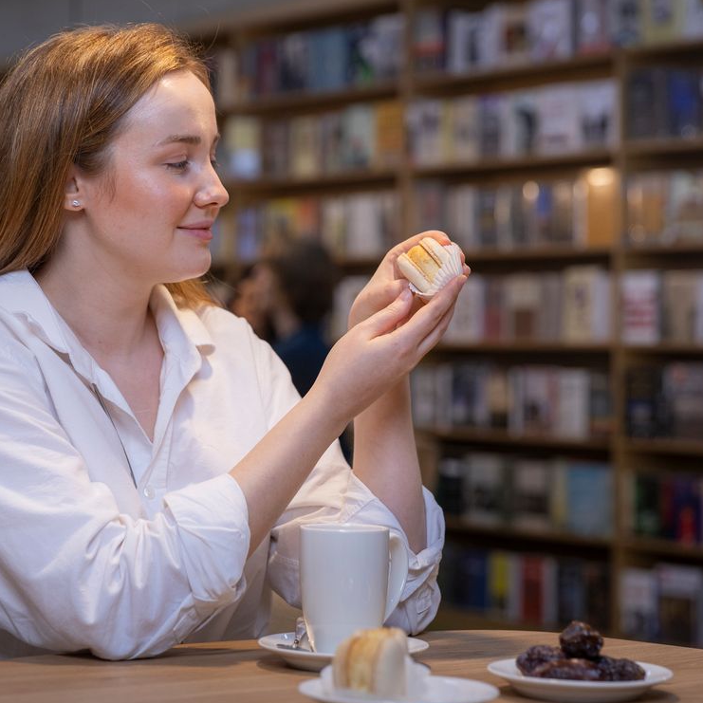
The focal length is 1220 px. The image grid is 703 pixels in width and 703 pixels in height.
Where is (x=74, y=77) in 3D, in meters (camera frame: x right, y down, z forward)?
(-0.35, -0.35, 1.55)

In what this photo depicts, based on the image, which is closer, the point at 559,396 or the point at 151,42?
the point at 151,42

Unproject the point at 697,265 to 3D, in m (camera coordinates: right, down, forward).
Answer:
(1.22, -0.30, 4.32)

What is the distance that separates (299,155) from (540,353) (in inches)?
52.6

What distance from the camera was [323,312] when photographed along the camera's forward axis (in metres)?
4.19

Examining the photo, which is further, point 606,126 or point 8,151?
point 606,126

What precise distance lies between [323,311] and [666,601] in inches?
59.3

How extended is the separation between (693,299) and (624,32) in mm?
947

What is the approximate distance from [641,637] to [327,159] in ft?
7.46

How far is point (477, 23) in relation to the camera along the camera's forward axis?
15.2ft

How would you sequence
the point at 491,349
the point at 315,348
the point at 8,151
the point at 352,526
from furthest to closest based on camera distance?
the point at 491,349 → the point at 315,348 → the point at 8,151 → the point at 352,526

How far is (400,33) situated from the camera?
189 inches

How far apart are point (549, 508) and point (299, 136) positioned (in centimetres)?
189

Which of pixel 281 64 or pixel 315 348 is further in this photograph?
pixel 281 64

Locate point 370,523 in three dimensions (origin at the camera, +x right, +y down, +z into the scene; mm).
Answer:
(23, 208, 1482)

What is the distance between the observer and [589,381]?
4.36 meters

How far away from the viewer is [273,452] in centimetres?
135

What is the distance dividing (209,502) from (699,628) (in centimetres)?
311

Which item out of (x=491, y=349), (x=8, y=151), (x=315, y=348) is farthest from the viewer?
(x=491, y=349)

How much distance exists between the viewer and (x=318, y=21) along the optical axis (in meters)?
5.29

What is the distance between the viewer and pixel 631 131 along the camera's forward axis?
13.8ft

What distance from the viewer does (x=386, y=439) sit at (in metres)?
1.53

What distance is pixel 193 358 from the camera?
1.67 meters
